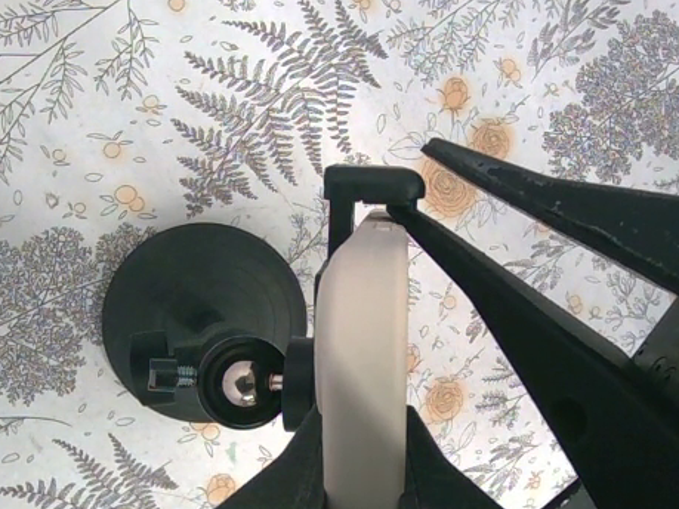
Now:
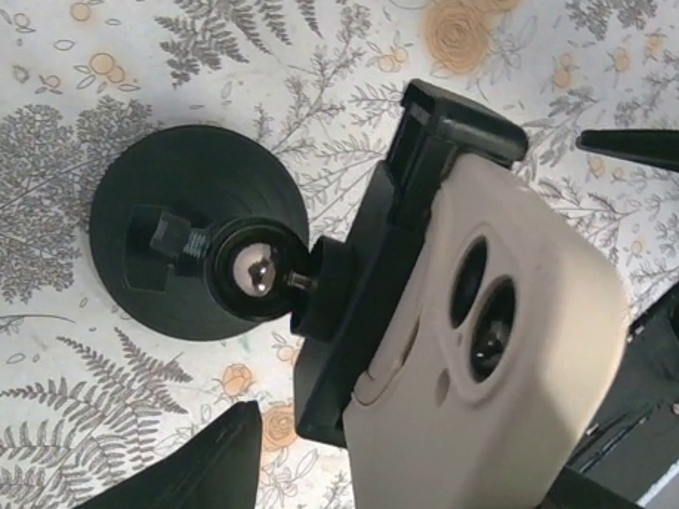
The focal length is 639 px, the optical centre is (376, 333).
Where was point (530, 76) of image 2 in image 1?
[514, 221]
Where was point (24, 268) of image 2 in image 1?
[30, 373]
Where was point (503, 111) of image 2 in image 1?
[489, 251]
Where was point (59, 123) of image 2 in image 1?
[81, 244]
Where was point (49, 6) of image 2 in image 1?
[85, 145]
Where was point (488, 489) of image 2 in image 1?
moved
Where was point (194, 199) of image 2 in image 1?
[196, 319]
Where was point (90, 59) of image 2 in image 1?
[115, 190]
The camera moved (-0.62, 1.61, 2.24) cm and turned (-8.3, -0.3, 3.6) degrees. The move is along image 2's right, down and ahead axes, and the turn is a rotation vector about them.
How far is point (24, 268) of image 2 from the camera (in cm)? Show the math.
Match in image 1: (30, 373)
Lens distortion: small
With the camera's turn undone = (30, 373) rotated by (8.3, 0.3, -3.6) degrees = (35, 302)
Parallax in y = 302 - 268 = 34 px
Pixels from centre = 302 - 333 = -31 px
Depth = (focal length * move down - pixels from centre * move ahead) / parallax = (639 * 1.61 - (-31) * 2.24) / 34 = (1028.79 - (-69.44)) / 34 = 1098.23 / 34 = 32.3 cm
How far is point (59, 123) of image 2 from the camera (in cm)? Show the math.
Match in image 1: (81, 244)
Lens distortion: small
With the camera's turn undone = (81, 244) rotated by (8.3, 0.3, -3.6) degrees = (68, 167)
Parallax in y = 167 - 123 = 44 px
Pixels from centre = 167 - 333 = -166 px
Depth = (focal length * move down - pixels from centre * move ahead) / parallax = (639 * 1.61 - (-166) * 2.24) / 44 = (1028.79 - (-371.84)) / 44 = 1400.63 / 44 = 31.8 cm
